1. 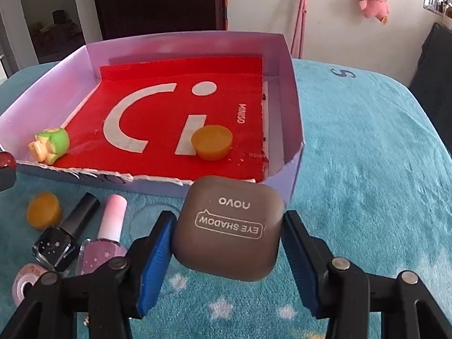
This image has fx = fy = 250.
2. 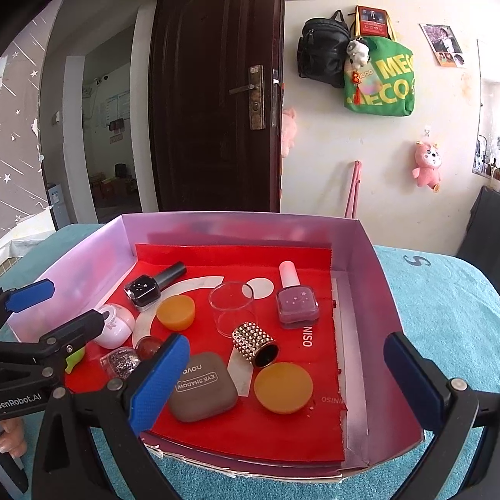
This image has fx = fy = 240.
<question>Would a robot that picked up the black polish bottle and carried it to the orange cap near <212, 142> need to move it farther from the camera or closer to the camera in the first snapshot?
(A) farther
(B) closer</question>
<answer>A</answer>
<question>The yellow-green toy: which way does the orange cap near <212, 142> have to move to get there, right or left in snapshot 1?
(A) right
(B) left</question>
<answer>B</answer>
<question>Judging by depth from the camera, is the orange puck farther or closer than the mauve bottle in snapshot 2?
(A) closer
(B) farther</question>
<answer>A</answer>
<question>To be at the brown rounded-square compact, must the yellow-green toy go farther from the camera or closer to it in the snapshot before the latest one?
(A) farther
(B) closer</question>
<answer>B</answer>
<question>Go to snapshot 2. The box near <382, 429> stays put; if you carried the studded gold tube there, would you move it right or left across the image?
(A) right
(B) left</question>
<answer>A</answer>
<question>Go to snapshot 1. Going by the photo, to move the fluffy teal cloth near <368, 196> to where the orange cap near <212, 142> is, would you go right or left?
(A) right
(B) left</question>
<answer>B</answer>
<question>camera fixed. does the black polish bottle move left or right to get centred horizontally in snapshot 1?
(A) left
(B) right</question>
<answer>B</answer>
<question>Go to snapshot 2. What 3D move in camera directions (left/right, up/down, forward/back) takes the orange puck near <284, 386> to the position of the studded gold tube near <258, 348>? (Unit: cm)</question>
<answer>2cm left, 2cm up, 2cm forward</answer>
